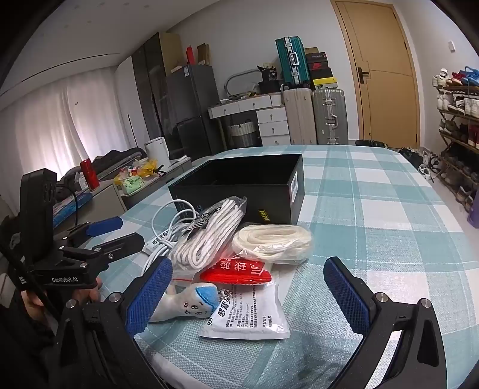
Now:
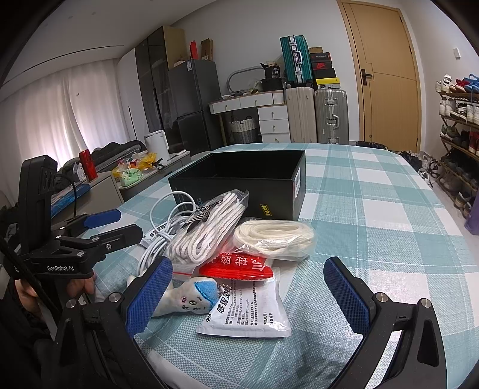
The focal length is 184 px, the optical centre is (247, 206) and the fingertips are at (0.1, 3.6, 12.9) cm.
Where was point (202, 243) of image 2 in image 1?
[202, 250]
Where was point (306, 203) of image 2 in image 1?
[305, 205]
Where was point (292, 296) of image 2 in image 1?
[292, 298]
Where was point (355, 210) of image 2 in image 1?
[354, 211]
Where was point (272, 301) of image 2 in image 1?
[272, 304]
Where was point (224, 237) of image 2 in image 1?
[223, 243]
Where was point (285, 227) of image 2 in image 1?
[282, 231]
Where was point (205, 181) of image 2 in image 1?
[204, 188]
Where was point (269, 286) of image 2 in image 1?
[268, 290]
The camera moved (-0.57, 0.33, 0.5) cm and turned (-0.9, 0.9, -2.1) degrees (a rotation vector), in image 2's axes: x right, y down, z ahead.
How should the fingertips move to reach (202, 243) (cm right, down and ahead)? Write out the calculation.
Match in image 1: (202, 250)
Lens distortion: small
Corrected for the turn = (202, 250) rotated by (0.9, -0.9, 2.1) degrees = (198, 245)
Disparity in x = 198 − 202 = -4 px, too small to triangulate
Depth by eye ≈ 15.9 cm
Right of the camera ≈ -4.1 cm
Down from the camera ≈ 3.3 cm
From the fingertips = (right, down, depth) − fingertips = (-4.1, 3.3, 15.9) − (0.1, 3.6, 12.9) = (-4.2, -0.3, 3.0) cm
Between the fingers? no
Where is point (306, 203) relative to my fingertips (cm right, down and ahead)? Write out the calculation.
Match in image 1: (305, 205)
Lens distortion: small
Corrected for the turn = (305, 205) rotated by (0.9, -0.9, 2.1) degrees = (302, 204)
Disparity in x = 302 − 306 = -4 px, too small to triangulate
Depth by eye ≈ 29.4 cm
Right of the camera ≈ 9.7 cm
Down from the camera ≈ -0.6 cm
From the fingertips = (right, down, depth) − fingertips = (9.7, -0.6, 29.4) − (0.1, 3.6, 12.9) = (9.6, -4.2, 16.5) cm
Between the fingers? no
